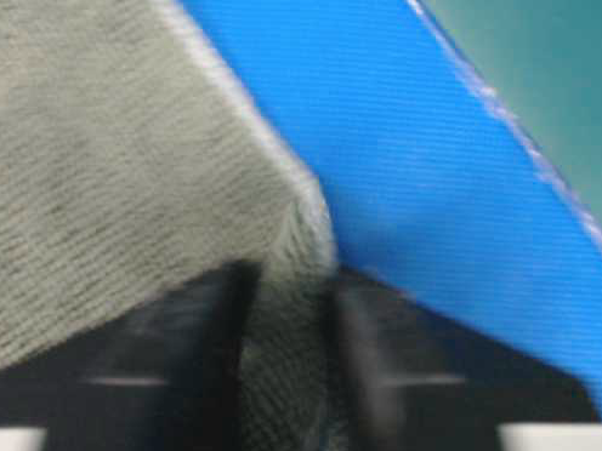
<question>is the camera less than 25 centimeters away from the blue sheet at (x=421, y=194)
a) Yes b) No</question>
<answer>a)</answer>
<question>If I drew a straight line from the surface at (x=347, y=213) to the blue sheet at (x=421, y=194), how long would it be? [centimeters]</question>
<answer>1.5 centimeters.</answer>
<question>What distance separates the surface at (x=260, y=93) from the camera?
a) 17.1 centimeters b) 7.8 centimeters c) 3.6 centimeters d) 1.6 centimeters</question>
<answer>a)</answer>
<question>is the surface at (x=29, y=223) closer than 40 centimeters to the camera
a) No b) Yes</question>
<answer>b)</answer>
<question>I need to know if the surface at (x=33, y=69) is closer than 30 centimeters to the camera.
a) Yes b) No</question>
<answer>a)</answer>
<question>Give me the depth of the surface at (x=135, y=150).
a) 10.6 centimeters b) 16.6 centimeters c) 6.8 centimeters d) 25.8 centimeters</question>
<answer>b)</answer>
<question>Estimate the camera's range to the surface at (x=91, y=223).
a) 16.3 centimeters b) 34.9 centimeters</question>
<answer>a)</answer>
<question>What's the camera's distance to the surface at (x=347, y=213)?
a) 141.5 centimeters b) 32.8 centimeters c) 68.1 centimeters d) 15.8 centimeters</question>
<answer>d)</answer>
